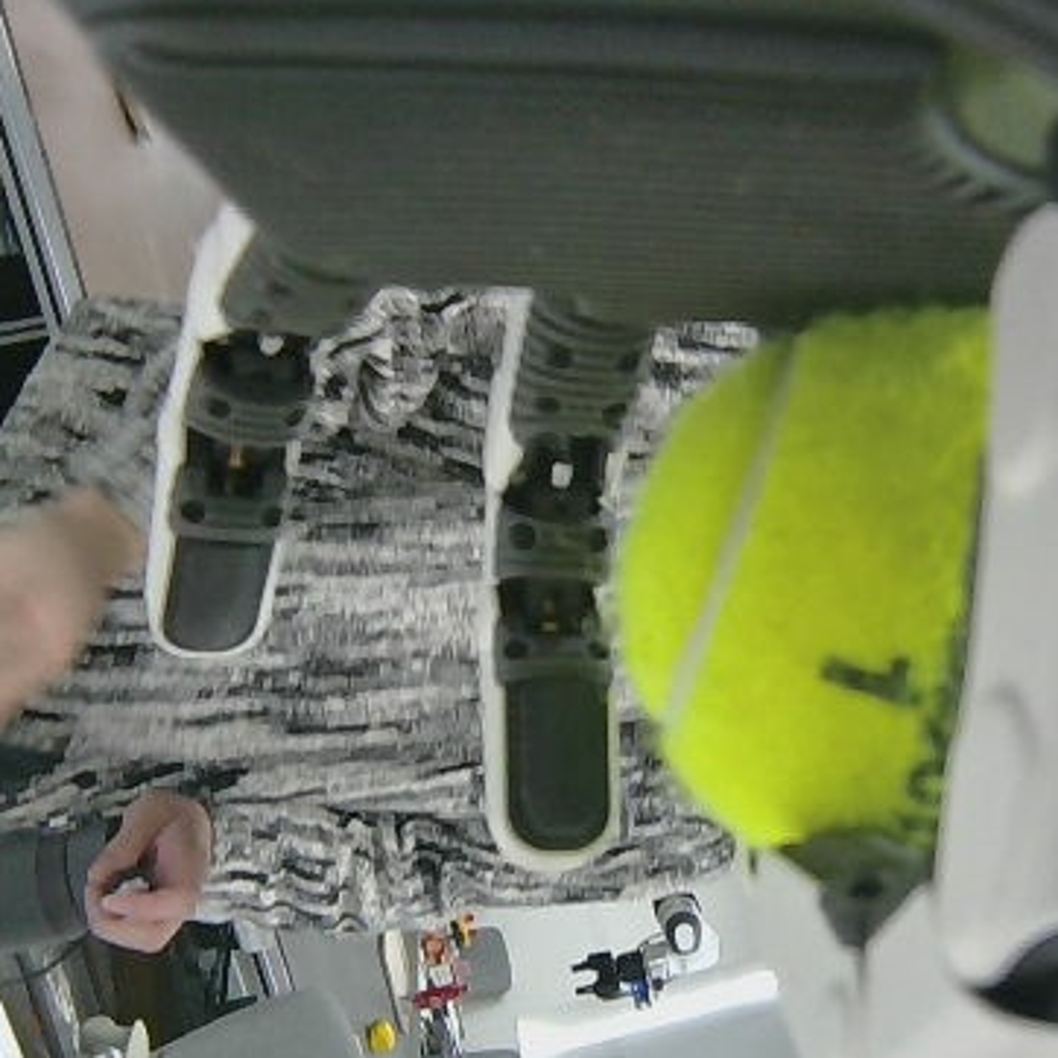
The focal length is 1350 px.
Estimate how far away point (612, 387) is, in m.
0.192
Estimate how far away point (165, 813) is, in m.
1.001
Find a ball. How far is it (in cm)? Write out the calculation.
Pixel: (813, 577)
Endpoints: (766, 847), (820, 323)
Span in pixels = sqrt((820 - 766)**2 + (847 - 323)**2) = 527 px
Physical span ~ 4.2 cm
Distance = focal length * physical span / span in pixels = 1350 * 4.2 / 527 = 10.8 cm
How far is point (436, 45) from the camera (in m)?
0.076
